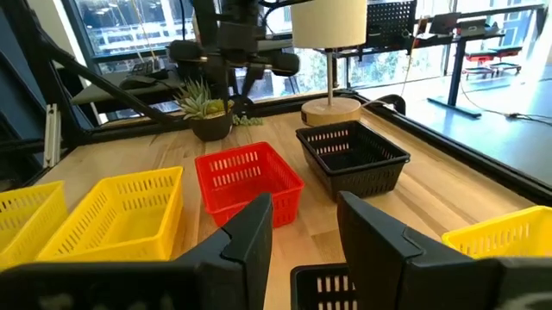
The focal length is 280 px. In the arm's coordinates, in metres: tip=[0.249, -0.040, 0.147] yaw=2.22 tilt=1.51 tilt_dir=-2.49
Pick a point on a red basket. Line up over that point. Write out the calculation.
Red basket: pixel (244, 171)
Spot straight below the gripper: below the image
Gap right in the image ≈ -0.079 m
Gap up in the image ≈ 0.303 m
Image right, in the arm's axes = (cos(yaw), sin(yaw)) = (cos(2.22), sin(2.22)) = (-0.605, 0.797)
Image up, in the arm's axes = (-sin(yaw), cos(yaw)) = (-0.797, -0.605)
Move = gap right · image right + gap up · image up = -0.079 · (-0.605, 0.797) + 0.303 · (-0.797, -0.605) = (-0.194, -0.246) m
New position = tip + move = (0.249, -0.040) + (-0.194, -0.246) = (0.055, -0.286) m
Distance to move = √((-0.194)² + (-0.246)²) = 0.313 m
Lined up before moving (within 0.02 m)? 0.313 ≥ 0.02, so no
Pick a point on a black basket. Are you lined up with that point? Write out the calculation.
Black basket: pixel (343, 170)
Spot straight below the gripper: below the image
Gap right in the image ≈ 0.061 m
Gap up in the image ≈ 0.223 m
Image right, in the arm's axes = (cos(yaw), sin(yaw)) = (cos(2.22), sin(2.22)) = (-0.605, 0.797)
Image up, in the arm's axes = (-sin(yaw), cos(yaw)) = (-0.797, -0.605)
Move = gap right · image right + gap up · image up = 0.061 · (-0.605, 0.797) + 0.223 · (-0.797, -0.605) = (-0.215, -0.086) m
New position = tip + move = (0.249, -0.040) + (-0.215, -0.086) = (0.034, -0.126) m
Distance to move = √((-0.215)² + (-0.086)²) = 0.232 m
Lined up (within 0.02 m)? 0.232 ≥ 0.02, so no
